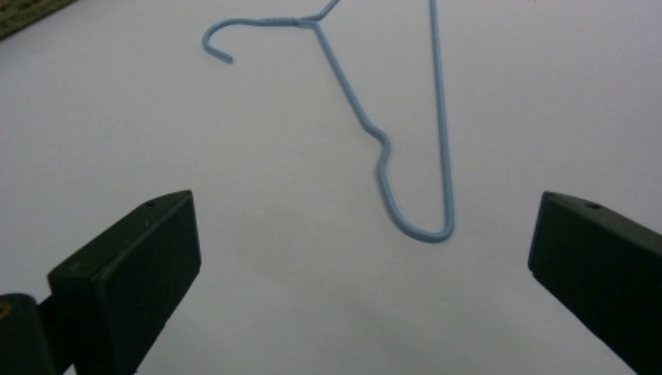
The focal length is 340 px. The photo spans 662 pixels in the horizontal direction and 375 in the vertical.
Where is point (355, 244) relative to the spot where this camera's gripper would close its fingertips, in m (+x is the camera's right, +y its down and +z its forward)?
(0.005, 0.025, 0.073)

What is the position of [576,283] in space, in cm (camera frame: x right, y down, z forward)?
(5.8, 2.3, 8.0)

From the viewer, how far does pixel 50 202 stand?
0.221 m

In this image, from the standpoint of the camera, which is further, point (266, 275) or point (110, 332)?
point (266, 275)

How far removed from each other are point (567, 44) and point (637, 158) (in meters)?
0.107

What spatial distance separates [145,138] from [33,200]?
80 millimetres

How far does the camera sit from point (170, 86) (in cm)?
27.1

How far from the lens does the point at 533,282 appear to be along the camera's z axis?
0.165 metres

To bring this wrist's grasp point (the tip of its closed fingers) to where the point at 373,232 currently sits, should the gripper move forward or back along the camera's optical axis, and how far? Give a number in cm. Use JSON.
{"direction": "forward", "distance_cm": 7.6}

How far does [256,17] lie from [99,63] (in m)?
0.145

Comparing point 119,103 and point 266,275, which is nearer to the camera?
point 266,275

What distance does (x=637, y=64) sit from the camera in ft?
0.769

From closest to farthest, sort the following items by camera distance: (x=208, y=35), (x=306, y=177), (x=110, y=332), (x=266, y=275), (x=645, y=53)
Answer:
(x=110, y=332), (x=266, y=275), (x=306, y=177), (x=645, y=53), (x=208, y=35)

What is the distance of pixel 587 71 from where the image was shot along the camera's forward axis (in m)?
0.236

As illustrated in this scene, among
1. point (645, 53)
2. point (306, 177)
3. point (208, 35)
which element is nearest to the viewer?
point (306, 177)

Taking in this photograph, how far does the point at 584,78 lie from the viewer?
23.3cm

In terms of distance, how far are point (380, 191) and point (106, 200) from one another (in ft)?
0.571

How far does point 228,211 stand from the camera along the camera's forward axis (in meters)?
0.205

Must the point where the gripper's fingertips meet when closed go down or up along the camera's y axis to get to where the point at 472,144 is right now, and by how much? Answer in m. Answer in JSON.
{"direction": "up", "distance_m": 0.033}

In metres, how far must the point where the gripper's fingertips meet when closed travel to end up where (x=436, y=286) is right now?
0.084

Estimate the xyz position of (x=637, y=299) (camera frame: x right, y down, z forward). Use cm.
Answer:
(6.0, 2.2, 6.6)

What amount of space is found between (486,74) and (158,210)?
242 millimetres

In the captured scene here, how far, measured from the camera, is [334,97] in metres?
0.248

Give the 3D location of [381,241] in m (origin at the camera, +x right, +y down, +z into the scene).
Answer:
(0.028, 0.030, 0.185)

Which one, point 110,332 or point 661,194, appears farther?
point 661,194

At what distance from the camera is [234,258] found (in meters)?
0.188

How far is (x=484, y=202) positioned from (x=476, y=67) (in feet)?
0.375
